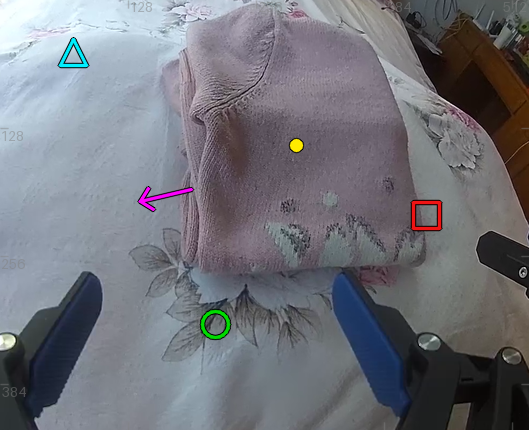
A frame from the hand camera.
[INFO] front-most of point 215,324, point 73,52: point 215,324
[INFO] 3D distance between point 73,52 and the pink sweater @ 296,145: 30.3 centimeters
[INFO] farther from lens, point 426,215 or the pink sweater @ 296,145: point 426,215
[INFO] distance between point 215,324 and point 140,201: 11.9 centimeters
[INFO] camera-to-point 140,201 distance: 26.0 centimeters
